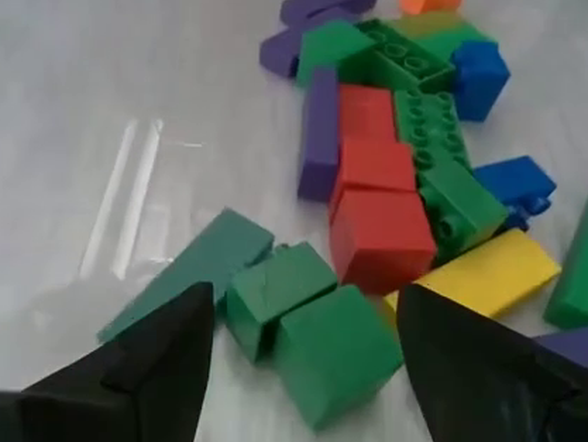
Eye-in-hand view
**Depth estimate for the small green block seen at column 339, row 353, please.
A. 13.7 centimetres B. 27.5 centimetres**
A

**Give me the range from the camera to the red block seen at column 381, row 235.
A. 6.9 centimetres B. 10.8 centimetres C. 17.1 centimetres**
C

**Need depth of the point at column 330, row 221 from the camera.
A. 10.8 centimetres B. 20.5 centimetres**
B

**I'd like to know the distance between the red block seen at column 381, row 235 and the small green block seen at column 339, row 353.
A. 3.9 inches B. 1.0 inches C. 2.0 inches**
C

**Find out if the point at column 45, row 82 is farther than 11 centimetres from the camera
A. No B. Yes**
B

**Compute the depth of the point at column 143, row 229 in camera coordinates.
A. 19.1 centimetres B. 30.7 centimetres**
A

